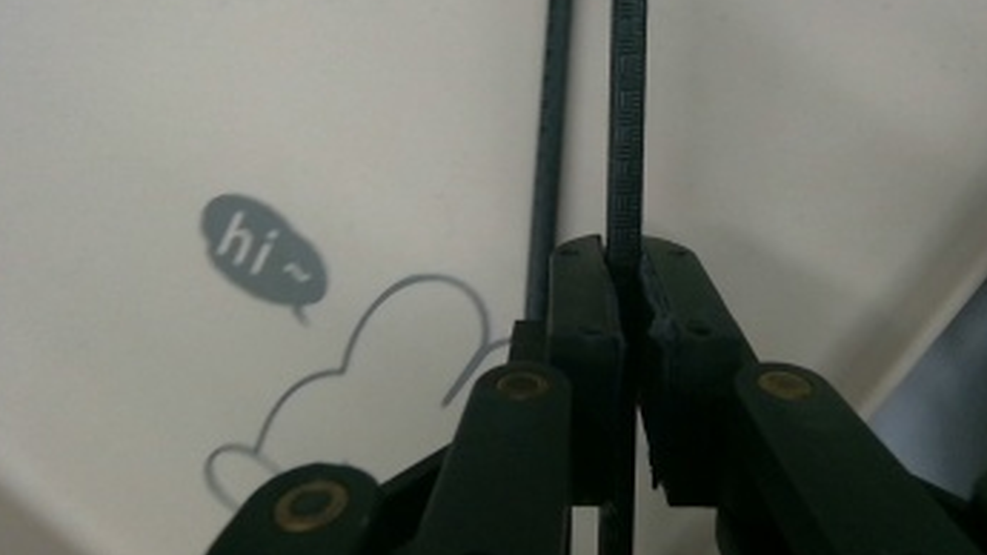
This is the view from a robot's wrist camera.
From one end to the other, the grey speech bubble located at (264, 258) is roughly 3.2 cm.
